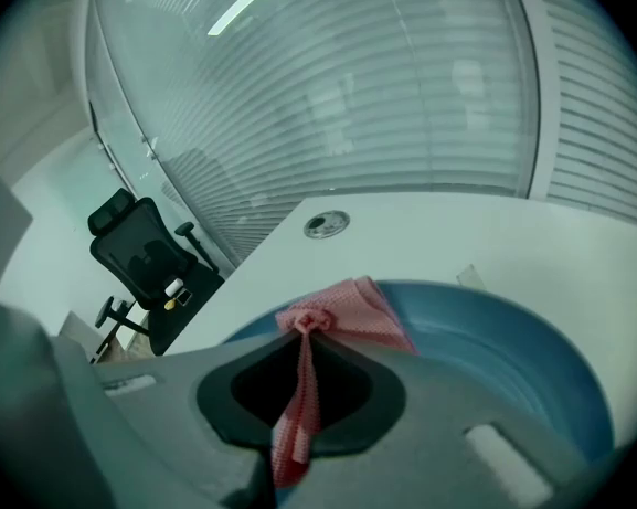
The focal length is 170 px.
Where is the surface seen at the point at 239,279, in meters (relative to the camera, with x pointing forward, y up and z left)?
(0.199, -0.034, 0.102)

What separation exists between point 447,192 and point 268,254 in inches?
10.69

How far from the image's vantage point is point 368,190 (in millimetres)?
292

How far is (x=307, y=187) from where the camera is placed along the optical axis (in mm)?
351

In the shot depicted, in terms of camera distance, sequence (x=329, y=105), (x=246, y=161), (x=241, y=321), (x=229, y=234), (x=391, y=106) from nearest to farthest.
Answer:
(x=241, y=321) < (x=391, y=106) < (x=329, y=105) < (x=246, y=161) < (x=229, y=234)

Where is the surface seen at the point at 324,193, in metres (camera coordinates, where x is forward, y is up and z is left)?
(0.344, 0.131, -0.013)

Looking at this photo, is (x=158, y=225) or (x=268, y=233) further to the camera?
(x=158, y=225)

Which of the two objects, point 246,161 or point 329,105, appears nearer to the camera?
point 329,105

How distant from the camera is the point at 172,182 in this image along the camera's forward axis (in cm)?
56.2

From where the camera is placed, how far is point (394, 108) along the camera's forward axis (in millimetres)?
177

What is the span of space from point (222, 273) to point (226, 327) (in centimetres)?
105.0

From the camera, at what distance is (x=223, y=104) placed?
0.254 m

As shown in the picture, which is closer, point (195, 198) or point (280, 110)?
point (280, 110)

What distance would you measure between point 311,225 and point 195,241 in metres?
0.828

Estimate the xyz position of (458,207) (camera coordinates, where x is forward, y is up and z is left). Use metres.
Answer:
(0.172, 0.057, -0.178)

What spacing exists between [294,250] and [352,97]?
0.243 meters

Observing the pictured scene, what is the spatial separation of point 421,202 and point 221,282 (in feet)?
2.767

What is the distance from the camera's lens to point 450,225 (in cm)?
15.7

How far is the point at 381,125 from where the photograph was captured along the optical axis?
0.202m

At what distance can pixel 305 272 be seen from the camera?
0.177 metres

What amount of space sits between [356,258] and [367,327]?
0.075 m

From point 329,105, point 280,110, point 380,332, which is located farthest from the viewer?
point 280,110

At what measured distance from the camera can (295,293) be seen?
16.1cm
